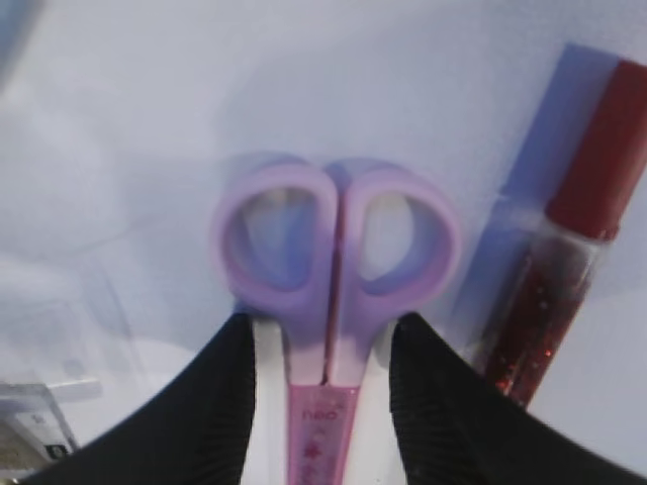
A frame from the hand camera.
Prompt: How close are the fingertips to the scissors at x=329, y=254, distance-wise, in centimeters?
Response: It measures 2.5 centimeters.

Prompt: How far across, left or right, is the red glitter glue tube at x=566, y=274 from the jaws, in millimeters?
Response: About 50 millimeters to the right.

